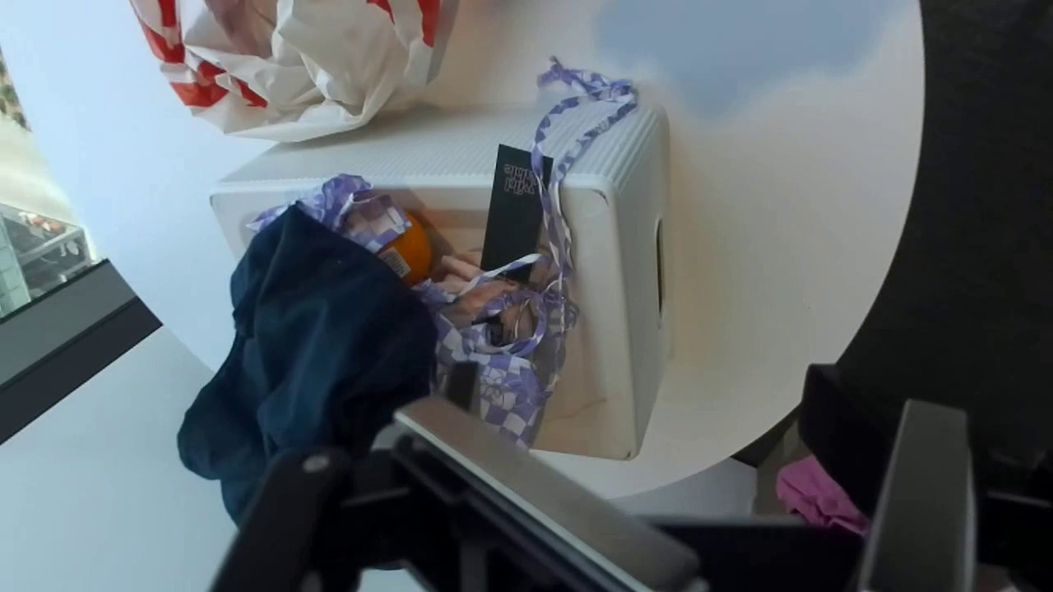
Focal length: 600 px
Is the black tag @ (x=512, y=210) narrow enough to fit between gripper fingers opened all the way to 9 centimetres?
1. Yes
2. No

1. Yes

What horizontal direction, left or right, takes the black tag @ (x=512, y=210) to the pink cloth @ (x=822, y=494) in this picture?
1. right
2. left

1. right

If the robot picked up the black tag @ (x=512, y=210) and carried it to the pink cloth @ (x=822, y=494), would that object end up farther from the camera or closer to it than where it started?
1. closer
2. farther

2. farther

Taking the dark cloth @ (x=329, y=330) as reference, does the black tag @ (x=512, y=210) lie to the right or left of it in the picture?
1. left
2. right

2. right

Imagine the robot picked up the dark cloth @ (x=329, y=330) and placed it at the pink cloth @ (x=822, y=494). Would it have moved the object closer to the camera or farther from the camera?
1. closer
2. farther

2. farther

